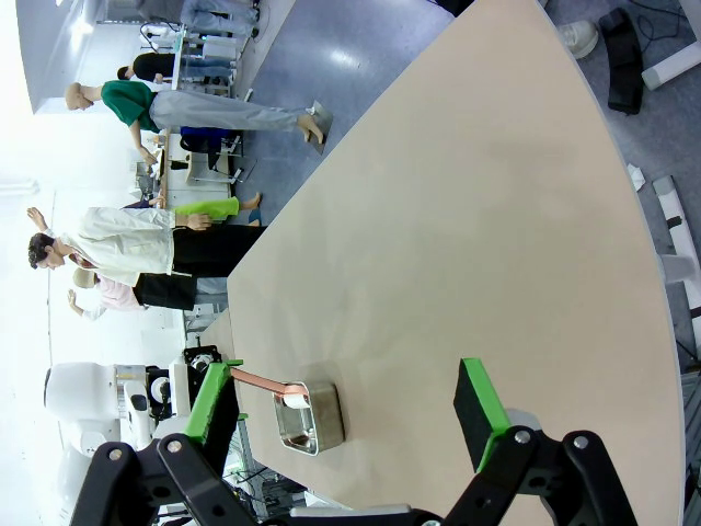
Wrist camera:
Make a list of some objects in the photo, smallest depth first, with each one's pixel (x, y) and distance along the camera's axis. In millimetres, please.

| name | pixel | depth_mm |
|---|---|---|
| rectangular metal container | [313, 430] | 588 |
| white shoe | [581, 37] | 956 |

